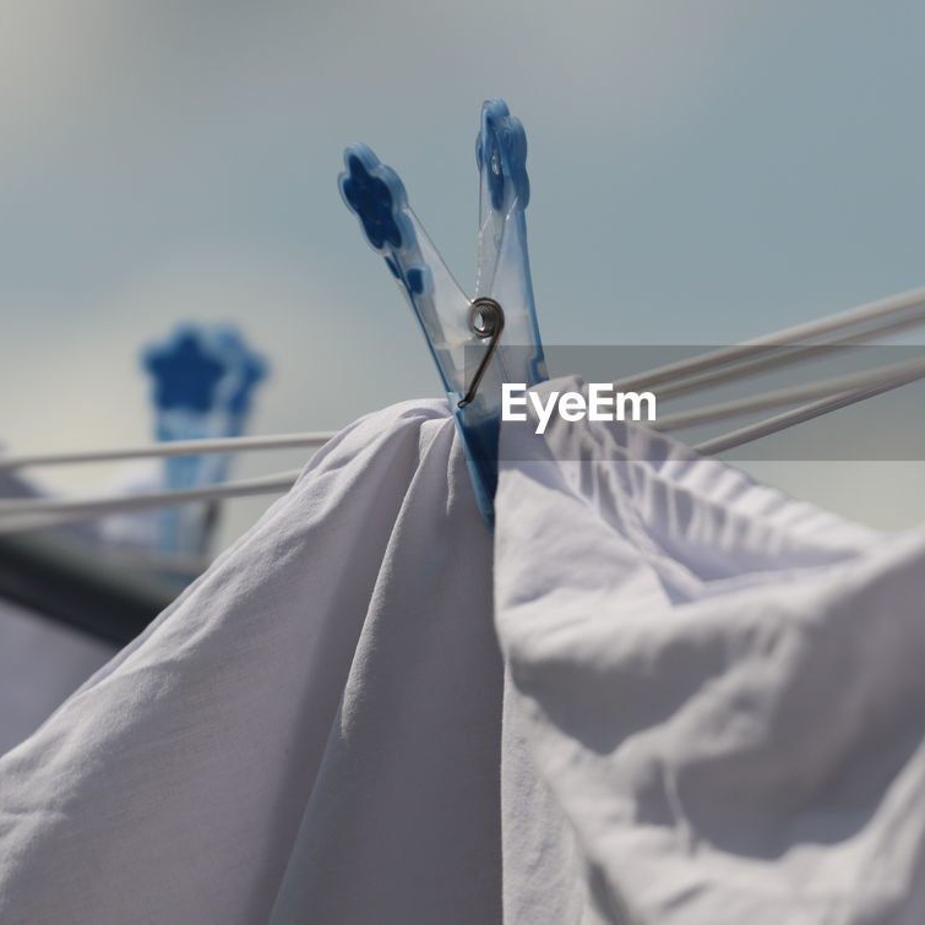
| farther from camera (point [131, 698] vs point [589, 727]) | point [131, 698] |
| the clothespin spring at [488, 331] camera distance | 41.8 cm |
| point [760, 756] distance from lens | 34.0 cm |
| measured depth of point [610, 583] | 38.1 cm |
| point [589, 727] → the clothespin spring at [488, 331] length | 8.5 cm |
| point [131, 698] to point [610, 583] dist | 10.5 cm |
